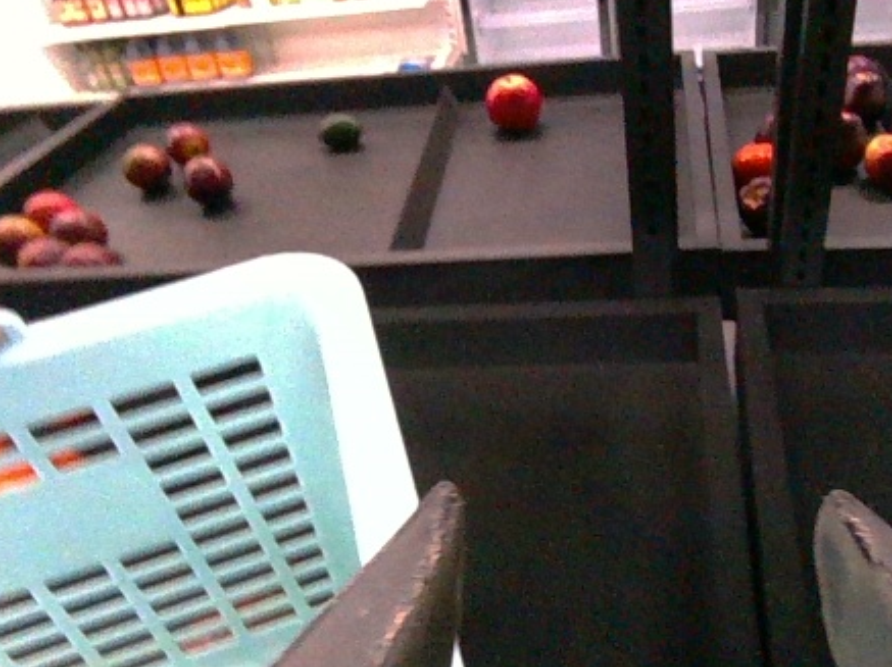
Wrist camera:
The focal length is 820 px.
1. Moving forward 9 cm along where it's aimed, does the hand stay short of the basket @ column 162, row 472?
yes
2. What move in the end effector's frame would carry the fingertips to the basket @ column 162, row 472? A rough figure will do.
Using the gripper's own axes, the move from the fingertips to the basket @ column 162, row 472 is 0.17 m to the left, 0.14 m down and 0.18 m forward.
